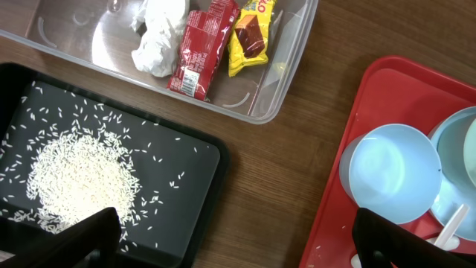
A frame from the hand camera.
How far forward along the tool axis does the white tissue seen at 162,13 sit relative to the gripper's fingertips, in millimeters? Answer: Around 221 mm to go.
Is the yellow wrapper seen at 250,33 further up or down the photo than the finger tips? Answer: In the photo, the yellow wrapper seen at 250,33 appears further up.
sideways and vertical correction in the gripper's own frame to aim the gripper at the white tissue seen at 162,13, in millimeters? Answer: The gripper should go 82 mm left and 75 mm up.
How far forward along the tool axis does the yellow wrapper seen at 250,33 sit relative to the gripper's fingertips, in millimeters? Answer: Around 221 mm to go.
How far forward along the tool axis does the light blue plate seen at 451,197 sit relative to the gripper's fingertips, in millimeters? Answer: Around 194 mm to go.
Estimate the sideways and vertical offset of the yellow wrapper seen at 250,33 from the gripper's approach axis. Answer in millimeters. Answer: Shift 13 mm right and 55 mm up.
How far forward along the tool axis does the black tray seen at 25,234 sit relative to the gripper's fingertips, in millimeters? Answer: Around 129 mm to go.
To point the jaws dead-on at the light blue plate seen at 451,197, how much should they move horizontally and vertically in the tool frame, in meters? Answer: Move 0.302 m right and 0.156 m down.
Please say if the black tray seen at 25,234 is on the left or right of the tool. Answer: Left!
